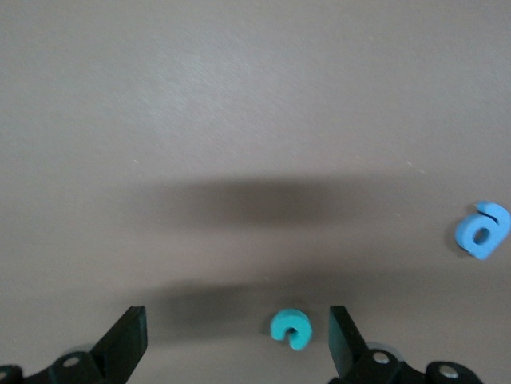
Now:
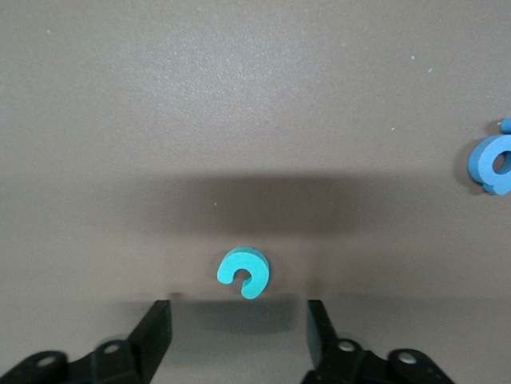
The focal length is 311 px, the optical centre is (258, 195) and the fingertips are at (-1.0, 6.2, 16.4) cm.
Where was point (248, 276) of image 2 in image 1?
[294, 331]
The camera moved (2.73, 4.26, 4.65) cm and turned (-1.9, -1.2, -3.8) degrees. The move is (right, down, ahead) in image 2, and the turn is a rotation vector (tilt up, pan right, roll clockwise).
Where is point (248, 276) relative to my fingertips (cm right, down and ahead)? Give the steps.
Same point in image 1: (294, 331)
Lens distortion: small
Corrected for the turn = (294, 331) rotated by (1.9, 1.2, 3.8) degrees = (291, 321)
Shift in y = 321 - 276 = 45 px
Pixels from centre = 321 - 195 = 126 px
Depth = (focal length * move down - pixels from centre * move ahead) / shift = (311 * 4.26 - 126 * 4.65) / 45 = (1324.86 - 585.9) / 45 = 738.96 / 45 = 16.4 cm
Right of the camera = (x - centre x) * depth / focal length = (248 - 258) * 16.4 / 311 = -0.5 cm
Down from the camera = (y - centre y) * depth / focal length = (276 - 195) * 16.4 / 311 = 4.3 cm
Offset = (right, down, depth) - fingertips = (-0.5, 4.3, 16.4) - (-1.0, 6.2, 16.4) = (0.5, -1.9, 0.0) cm
Between the fingers? no
